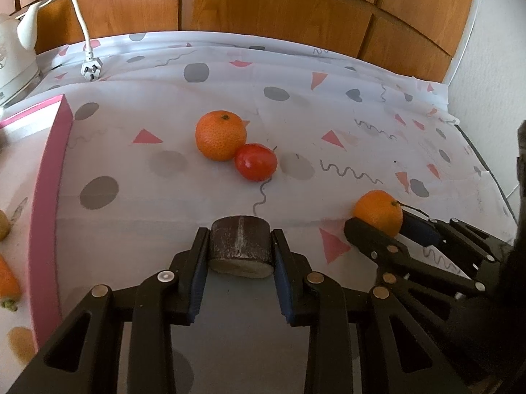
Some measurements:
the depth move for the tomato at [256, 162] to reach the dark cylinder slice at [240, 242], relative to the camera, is closer
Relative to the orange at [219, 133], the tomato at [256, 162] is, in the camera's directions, 1.0 in right, 0.8 in down and 0.1 in back.
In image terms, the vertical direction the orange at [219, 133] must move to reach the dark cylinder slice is down.
